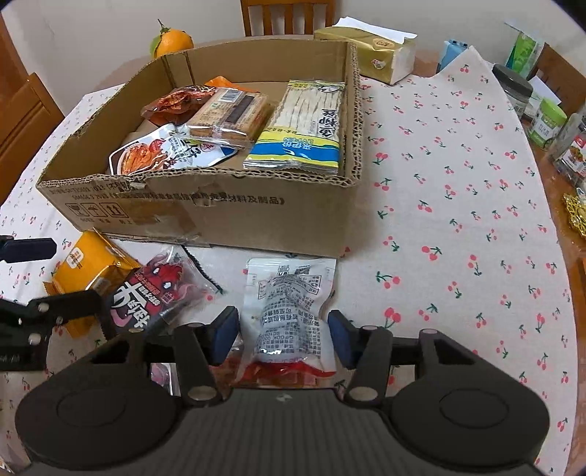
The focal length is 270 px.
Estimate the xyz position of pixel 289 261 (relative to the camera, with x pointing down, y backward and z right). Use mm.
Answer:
(7, -188, 3)

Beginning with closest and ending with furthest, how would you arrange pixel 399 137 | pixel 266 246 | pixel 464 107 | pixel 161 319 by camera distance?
pixel 161 319 < pixel 266 246 < pixel 399 137 < pixel 464 107

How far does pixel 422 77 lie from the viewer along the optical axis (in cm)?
32.9

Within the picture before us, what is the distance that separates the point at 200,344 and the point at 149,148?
0.212 m

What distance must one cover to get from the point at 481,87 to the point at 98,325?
1.709 ft

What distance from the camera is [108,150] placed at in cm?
23.5

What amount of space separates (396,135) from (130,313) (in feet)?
0.956

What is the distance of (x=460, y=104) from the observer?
28.7cm

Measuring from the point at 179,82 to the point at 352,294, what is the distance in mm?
354

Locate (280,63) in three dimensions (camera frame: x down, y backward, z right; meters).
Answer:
(-0.231, -0.278, -0.005)

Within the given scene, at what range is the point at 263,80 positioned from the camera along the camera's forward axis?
30.1cm

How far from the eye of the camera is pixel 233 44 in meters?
0.260

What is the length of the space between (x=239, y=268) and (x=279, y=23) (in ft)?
3.738

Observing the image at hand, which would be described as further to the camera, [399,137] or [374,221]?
[399,137]

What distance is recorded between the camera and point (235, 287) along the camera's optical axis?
0.606ft

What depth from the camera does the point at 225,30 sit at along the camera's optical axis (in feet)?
2.939

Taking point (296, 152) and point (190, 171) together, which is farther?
point (296, 152)

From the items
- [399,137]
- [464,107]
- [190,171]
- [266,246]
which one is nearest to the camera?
[190,171]

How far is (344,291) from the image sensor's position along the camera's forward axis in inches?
7.02

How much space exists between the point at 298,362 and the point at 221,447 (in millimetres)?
81

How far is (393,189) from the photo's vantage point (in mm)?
217

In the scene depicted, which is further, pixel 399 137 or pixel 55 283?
pixel 399 137

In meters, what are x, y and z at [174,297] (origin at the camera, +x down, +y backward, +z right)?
(0.030, -0.166, -0.072)
